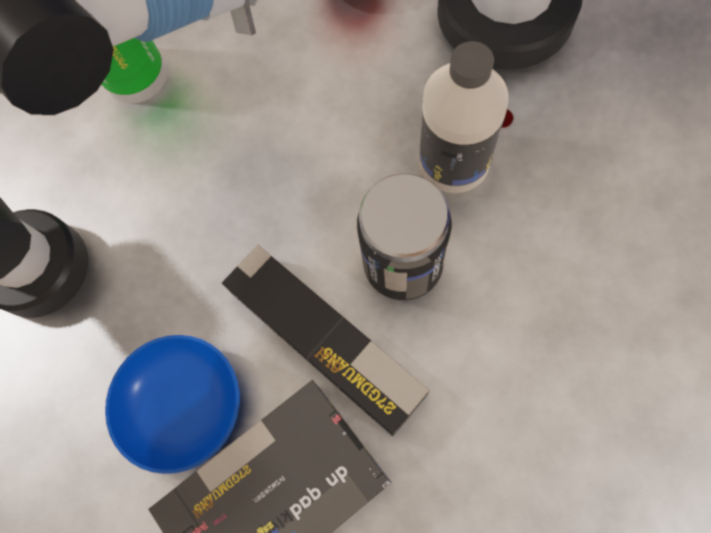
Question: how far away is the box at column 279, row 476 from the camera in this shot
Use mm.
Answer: around 480mm

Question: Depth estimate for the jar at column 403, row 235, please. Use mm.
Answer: around 458mm

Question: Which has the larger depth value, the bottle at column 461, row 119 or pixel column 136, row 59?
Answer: pixel column 136, row 59

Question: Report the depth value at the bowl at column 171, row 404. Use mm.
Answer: around 546mm

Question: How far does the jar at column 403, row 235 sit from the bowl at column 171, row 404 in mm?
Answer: around 249mm

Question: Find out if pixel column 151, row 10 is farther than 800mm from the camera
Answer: nope

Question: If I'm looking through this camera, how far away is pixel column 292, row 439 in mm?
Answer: around 487mm

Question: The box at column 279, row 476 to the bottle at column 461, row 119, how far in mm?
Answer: around 296mm

